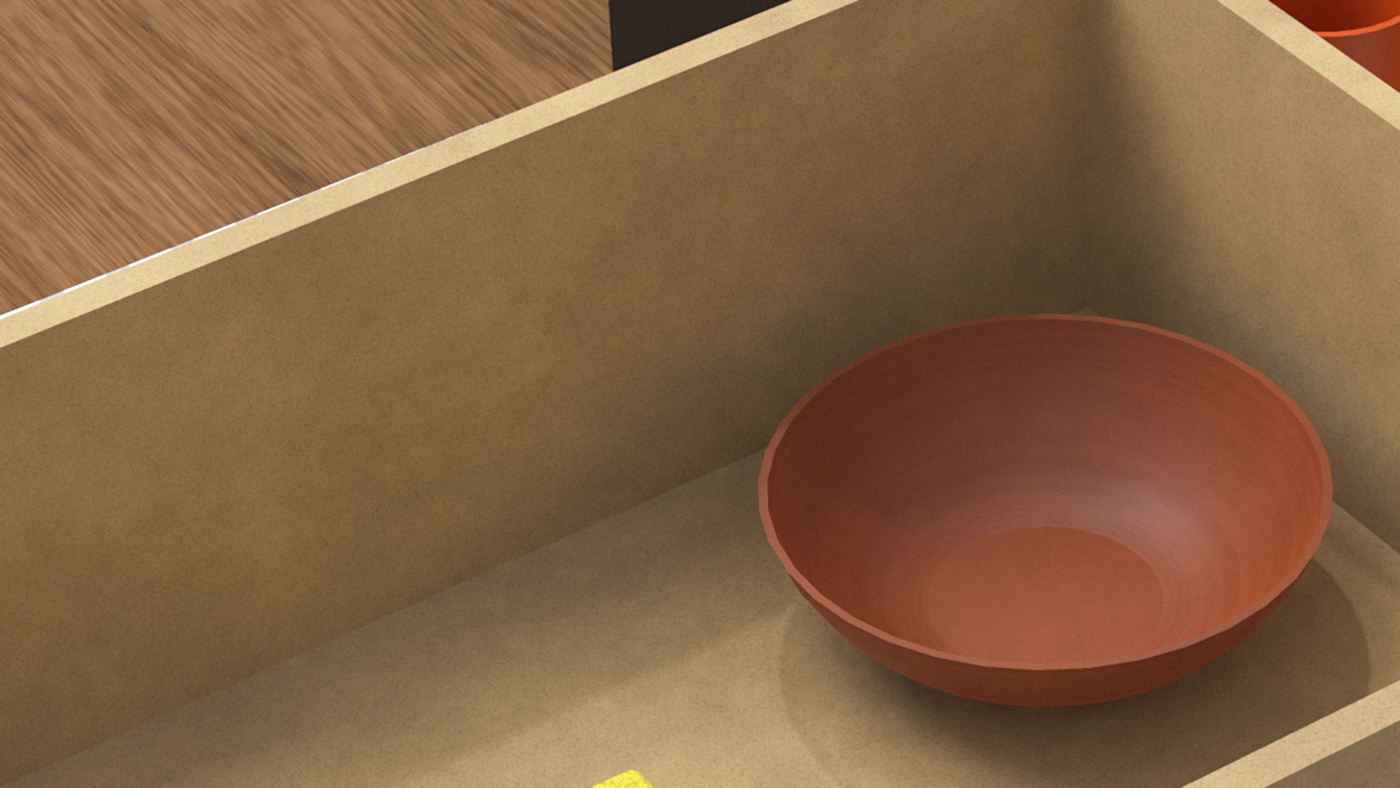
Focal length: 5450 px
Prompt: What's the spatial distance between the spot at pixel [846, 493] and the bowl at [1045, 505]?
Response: 7 centimetres.

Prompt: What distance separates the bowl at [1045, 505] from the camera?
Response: 184 centimetres.

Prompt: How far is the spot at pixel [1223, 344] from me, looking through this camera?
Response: 187 centimetres.

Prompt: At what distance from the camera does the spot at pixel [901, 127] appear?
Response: 184 centimetres.

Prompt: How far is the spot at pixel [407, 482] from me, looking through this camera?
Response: 179 centimetres.

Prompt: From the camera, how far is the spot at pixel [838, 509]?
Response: 182 centimetres.

